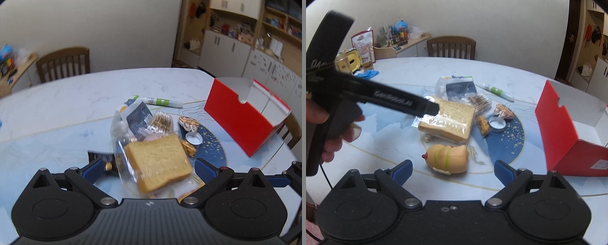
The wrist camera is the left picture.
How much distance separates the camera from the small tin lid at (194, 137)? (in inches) 12.2 inches
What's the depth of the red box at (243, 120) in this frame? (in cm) 29.1 centimetres
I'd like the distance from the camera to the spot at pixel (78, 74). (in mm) 1019 millimetres
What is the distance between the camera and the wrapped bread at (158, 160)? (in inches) 8.5 inches
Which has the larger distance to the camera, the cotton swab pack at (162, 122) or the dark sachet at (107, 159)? the cotton swab pack
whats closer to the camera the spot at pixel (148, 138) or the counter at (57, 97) the spot at pixel (148, 138)
